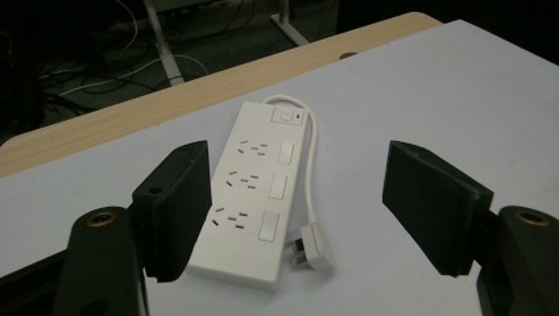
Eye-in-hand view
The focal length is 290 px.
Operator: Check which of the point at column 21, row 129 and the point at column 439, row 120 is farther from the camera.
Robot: point at column 21, row 129
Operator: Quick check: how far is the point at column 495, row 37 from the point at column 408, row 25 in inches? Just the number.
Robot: 6.0
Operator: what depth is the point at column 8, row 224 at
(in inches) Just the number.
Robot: 11.5
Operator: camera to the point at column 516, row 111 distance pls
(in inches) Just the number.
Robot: 15.4
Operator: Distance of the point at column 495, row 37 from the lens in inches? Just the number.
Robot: 20.2
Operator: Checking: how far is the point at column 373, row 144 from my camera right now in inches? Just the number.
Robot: 13.9
